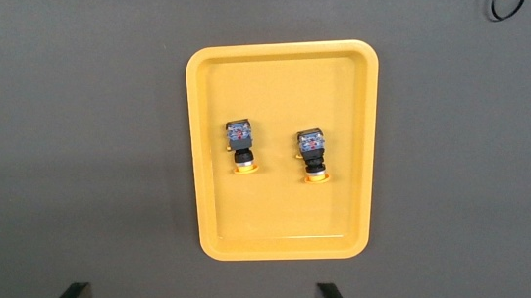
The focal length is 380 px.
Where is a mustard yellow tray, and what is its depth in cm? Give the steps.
Position in the image: (263, 215)
Endpoints: (281, 44), (285, 259)
Apparent size = √((285 − 281)² + (259 − 44)²) = 215 px
Actual size ≈ 33.2 cm
Distance from the camera = focal length × actual size / apparent size = 380 × 33.2 / 215 = 58.7 cm
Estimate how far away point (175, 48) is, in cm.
55.8
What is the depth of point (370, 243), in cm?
62.3
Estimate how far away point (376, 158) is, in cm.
58.2
